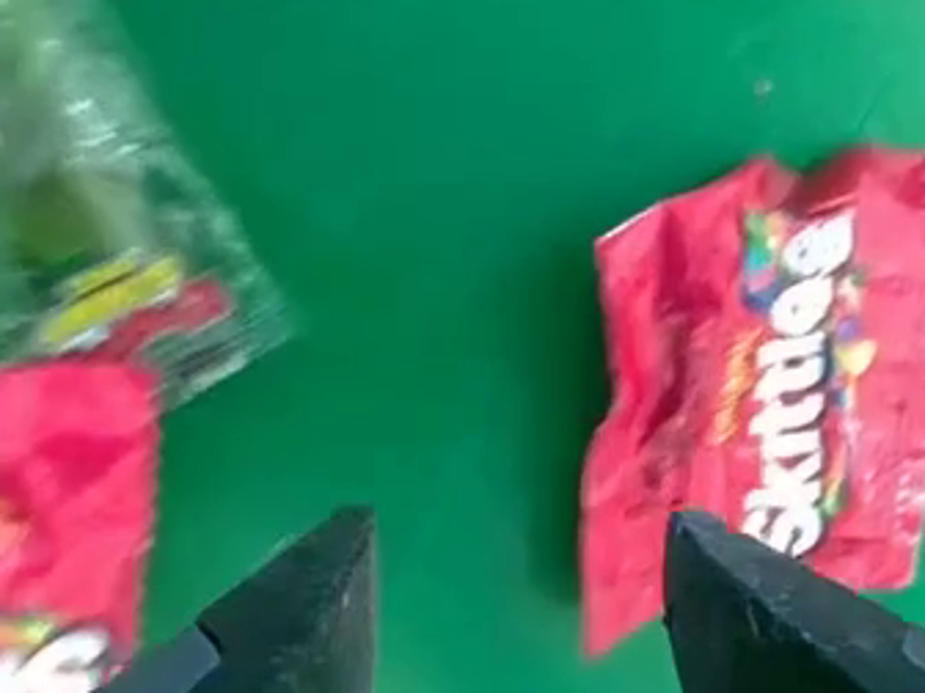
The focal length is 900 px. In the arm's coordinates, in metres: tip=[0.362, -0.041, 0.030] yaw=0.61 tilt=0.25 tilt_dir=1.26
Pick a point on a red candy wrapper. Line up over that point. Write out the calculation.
Red candy wrapper: pixel (788, 276)
Spot straight below the gripper: (475, 473)
Offset right in the image ≈ 0.048 m
Offset up in the image ≈ 0.031 m
Image right, in the arm's axes = (cos(yaw), sin(yaw)) = (cos(0.61), sin(0.61)) = (0.820, 0.573)
Image up, in the arm's axes = (-sin(yaw), cos(yaw)) = (-0.573, 0.820)
Move = offset right × image right + offset up × image up = 0.048 × (0.820, 0.573) + 0.031 × (-0.573, 0.820) = (0.022, 0.053) m
Goal = tip + move = (0.362, -0.041) + (0.022, 0.053) = (0.384, 0.012) m
Distance to move = √(0.022² + 0.053²) = 0.057 m
Lined up to begin with (within 0.02 m)? 0.057 ≥ 0.02, so no
